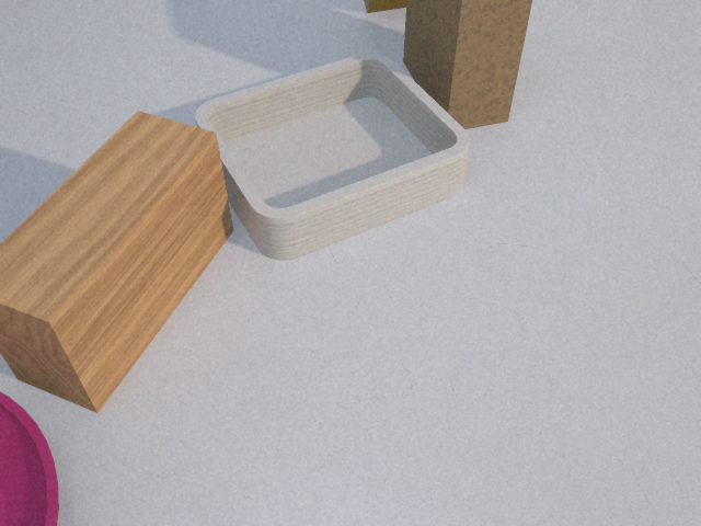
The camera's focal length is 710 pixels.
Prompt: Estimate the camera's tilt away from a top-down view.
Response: around 42 degrees

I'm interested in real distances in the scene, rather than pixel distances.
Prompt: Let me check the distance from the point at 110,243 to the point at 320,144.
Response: around 17 cm

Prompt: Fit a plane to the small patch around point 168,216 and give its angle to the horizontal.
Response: around 90 degrees

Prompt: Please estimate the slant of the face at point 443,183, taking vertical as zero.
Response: around 0 degrees

